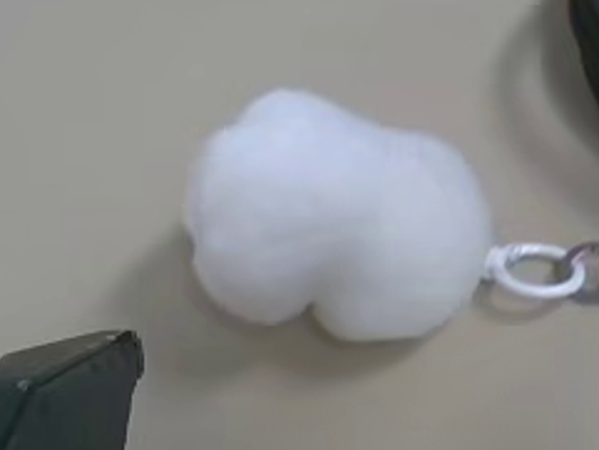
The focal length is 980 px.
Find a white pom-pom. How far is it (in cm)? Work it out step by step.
Position in the image: (331, 212)
Endpoints: (192, 178), (480, 274)
Span in the image = √((480 − 192)² + (274 − 178)²) = 304 px
True span ≈ 5.9 cm
Depth = focal length × true span / span in the image = 980 × 5.9 / 304 = 19.0 cm
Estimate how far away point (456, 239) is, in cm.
19.0
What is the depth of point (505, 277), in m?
0.208
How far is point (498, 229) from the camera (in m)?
0.223
